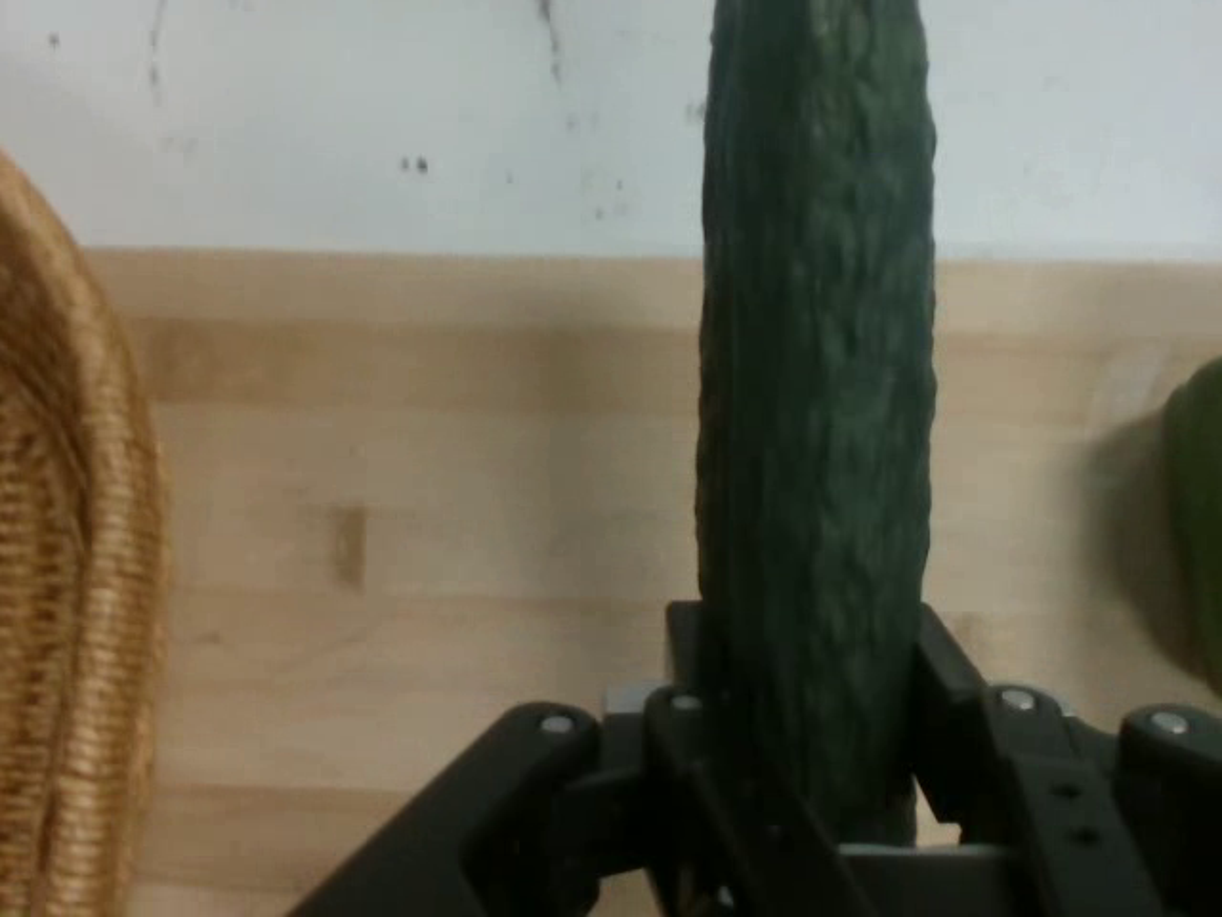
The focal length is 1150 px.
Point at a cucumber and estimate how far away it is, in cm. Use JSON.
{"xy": [816, 319], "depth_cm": 14.6}
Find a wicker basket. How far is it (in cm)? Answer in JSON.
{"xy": [86, 669], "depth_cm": 21.2}
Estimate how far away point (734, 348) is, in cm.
15.3
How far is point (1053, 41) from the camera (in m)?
0.33
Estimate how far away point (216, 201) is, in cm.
32.8
